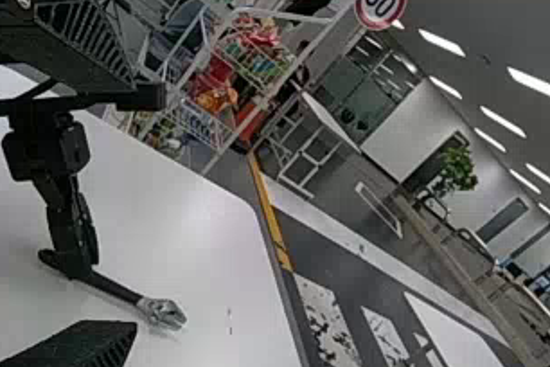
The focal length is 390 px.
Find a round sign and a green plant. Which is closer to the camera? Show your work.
Round sign: at (385, 11), depth: about 309.1 cm
Green plant: at (459, 180), depth: about 692.2 cm
Depths: 309.1 < 692.2
Closer to the camera: round sign
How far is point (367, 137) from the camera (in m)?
6.873
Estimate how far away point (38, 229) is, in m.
0.478
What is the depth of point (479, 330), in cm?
511.3
